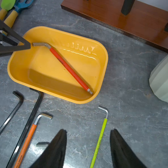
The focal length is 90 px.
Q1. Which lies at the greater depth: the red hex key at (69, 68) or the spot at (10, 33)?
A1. red hex key at (69, 68)

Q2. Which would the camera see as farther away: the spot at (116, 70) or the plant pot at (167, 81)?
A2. spot at (116, 70)

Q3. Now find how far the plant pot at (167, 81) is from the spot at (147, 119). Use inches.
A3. 4.5

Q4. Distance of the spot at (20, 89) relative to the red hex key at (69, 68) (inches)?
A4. 6.3

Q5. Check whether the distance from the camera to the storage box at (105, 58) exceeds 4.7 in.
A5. Yes.

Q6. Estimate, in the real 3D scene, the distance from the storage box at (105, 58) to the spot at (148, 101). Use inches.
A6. 6.9

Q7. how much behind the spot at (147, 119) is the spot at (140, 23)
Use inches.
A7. 2.4

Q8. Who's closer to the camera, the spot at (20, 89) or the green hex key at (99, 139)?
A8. green hex key at (99, 139)

